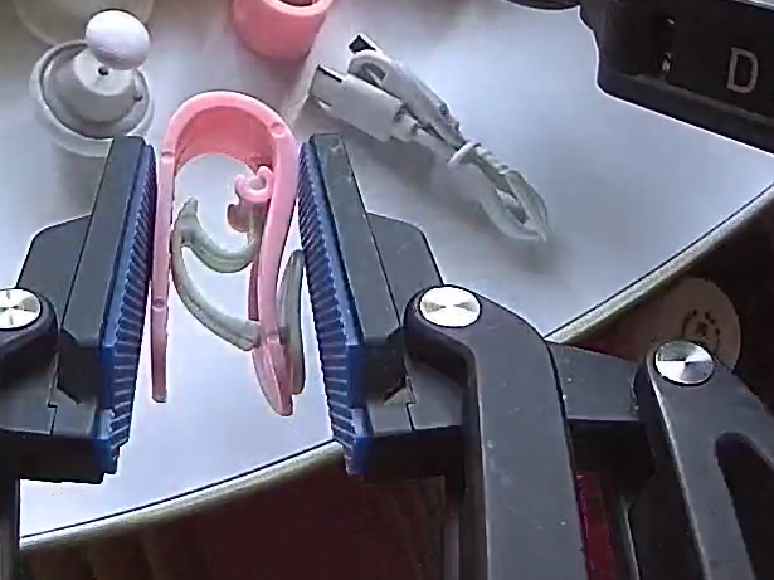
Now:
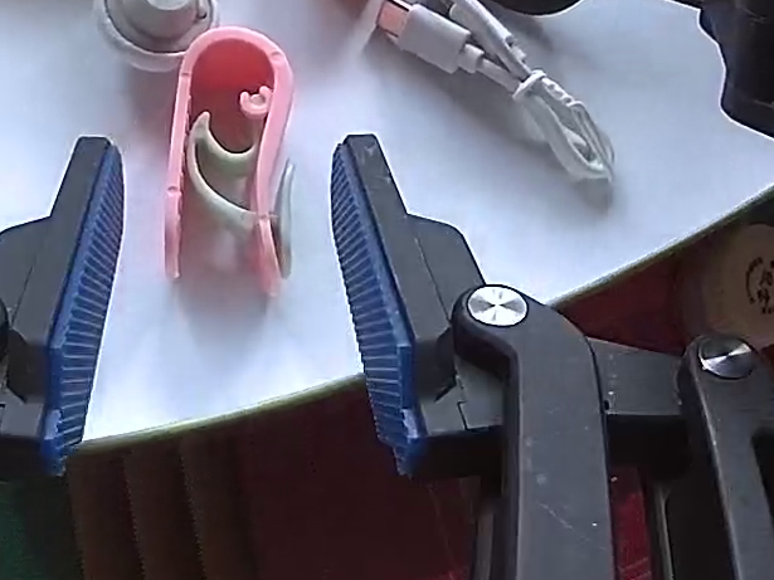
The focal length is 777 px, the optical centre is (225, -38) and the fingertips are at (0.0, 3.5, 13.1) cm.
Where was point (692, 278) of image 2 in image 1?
[629, 339]
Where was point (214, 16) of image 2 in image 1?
[149, 99]
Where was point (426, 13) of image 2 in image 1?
[358, 82]
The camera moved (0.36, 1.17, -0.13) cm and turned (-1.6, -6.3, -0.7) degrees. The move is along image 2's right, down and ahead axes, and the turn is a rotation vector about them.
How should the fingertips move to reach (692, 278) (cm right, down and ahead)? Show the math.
In image 1: (629, 339)
Lens distortion: too large to triangulate
Estimated depth ~ 13.0 cm
Right of the camera ~ 9.7 cm
Down from the camera ~ 6.5 cm
Offset = (right, down, depth) - fingertips = (9.7, 6.5, 13.0) - (0.0, 3.5, 13.1) = (9.7, 3.0, -0.1) cm
Between the fingers? no
